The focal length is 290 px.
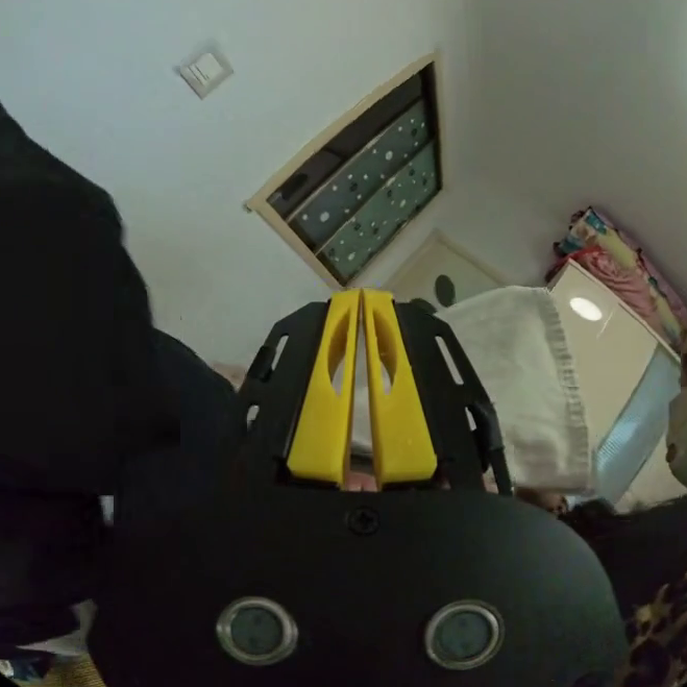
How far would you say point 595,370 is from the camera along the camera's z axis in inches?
69.93

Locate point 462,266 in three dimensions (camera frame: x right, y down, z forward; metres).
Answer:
(1.221, -0.762, 2.774)

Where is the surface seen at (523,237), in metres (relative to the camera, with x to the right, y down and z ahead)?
(1.843, -1.023, 2.499)

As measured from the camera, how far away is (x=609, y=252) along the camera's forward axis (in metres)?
1.750

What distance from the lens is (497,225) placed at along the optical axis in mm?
2605

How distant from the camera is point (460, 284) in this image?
2767 millimetres

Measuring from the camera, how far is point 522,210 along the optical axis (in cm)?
249.5

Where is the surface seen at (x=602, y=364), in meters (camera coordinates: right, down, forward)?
(2.005, 0.246, 1.762)

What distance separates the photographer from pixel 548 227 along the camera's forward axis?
2.368 m

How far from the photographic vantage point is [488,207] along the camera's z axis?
263.3 cm

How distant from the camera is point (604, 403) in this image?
172.9 centimetres

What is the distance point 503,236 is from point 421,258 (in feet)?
2.940

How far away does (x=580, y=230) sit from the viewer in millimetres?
1884
